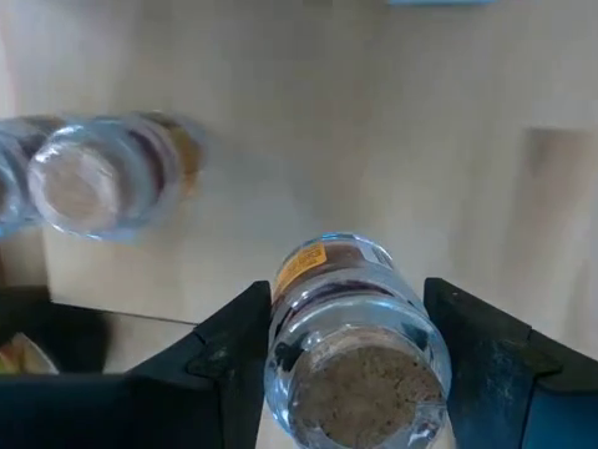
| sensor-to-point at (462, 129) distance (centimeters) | 20.1 |
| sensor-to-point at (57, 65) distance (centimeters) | 22.2 |
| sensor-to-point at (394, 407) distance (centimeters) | 7.4 |
